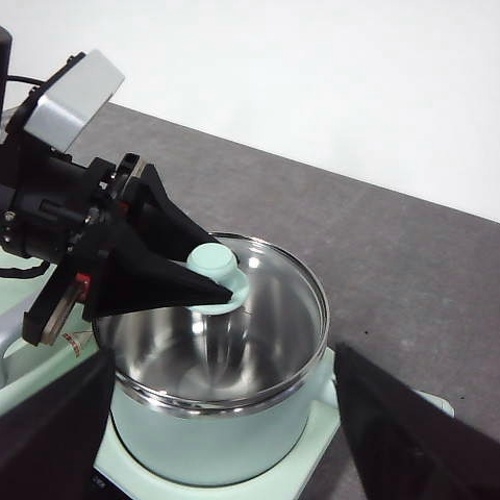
<question>Needed: the hand-frame displacement taking the fingertips to the lid at [211, 364].
A) left by 0.010 metres / up by 0.143 metres / forward by 0.202 metres B) left by 0.010 metres / down by 0.143 metres / forward by 0.202 metres</question>
<answer>B</answer>
